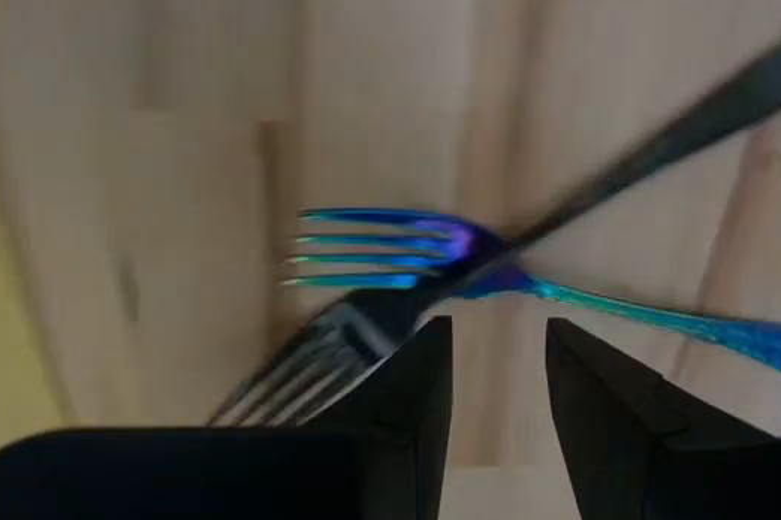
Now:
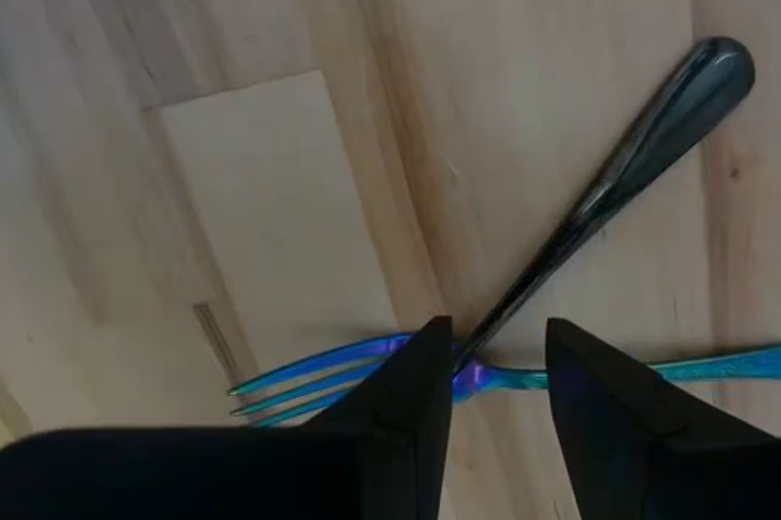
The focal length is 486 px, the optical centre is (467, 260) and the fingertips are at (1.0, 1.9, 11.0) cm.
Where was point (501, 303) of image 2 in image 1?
[541, 225]
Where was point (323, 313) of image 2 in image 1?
[391, 173]
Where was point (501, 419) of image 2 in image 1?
[509, 318]
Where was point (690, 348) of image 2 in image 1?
[679, 304]
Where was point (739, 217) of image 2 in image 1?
[754, 204]
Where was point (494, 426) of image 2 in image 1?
[500, 323]
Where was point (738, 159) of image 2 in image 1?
[772, 153]
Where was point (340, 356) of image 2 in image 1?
[391, 220]
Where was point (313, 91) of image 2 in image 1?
out of view
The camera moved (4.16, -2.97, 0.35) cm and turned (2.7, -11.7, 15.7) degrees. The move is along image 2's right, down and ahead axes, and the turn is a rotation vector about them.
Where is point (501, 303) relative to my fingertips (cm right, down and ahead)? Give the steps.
Match in image 1: (541, 225)
Lens distortion: small
With the camera's turn undone = (541, 225) rotated by (-2.7, 11.7, -15.7) degrees = (636, 213)
Shift in x = 636 - 501 = 135 px
Pixels from centre = 636 - 467 = 169 px
Depth = (focal length · move right - pixels from centre · move ahead) / shift = (486 · 4.16 - 169 · 0.35) / 135 = (2021.76 - 59.15) / 135 = 1962.61 / 135 = 14.5 cm
Right of the camera = (x - centre x) · depth / focal length = (501 - 467) · 14.5 / 486 = 1.0 cm
Down from the camera = (y - centre y) · depth / focal length = (303 - 260) · 14.5 / 486 = 1.3 cm
Offset = (right, down, depth) - fingertips = (1.0, 1.3, 14.5) - (1.0, 1.9, 11.0) = (0.0, -0.6, 3.5) cm
Would the fingertips close on that exact spot? no
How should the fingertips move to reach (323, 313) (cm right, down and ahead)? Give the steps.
Match in image 1: (391, 173)
Lens distortion: small
With the camera's turn undone = (391, 173) rotated by (-2.7, 11.7, -15.7) degrees = (473, 207)
Shift in x = 473 - 323 = 150 px
Pixels from centre = 473 - 467 = 6 px
Depth = (focal length · move right - pixels from centre · move ahead) / shift = (486 · 4.16 - 6 · 0.35) / 150 = (2021.76 - 2.1) / 150 = 2019.66 / 150 = 13.5 cm
Right of the camera = (x - centre x) · depth / focal length = (323 - 467) · 13.5 / 486 = -4.0 cm
Down from the camera = (y - centre y) · depth / focal length = (313 - 260) · 13.5 / 486 = 1.5 cm
Offset = (right, down, depth) - fingertips = (-4.0, 1.5, 13.5) - (1.0, 1.9, 11.0) = (-5.0, -0.4, 2.5) cm
Would the fingertips close on that exact spot? no
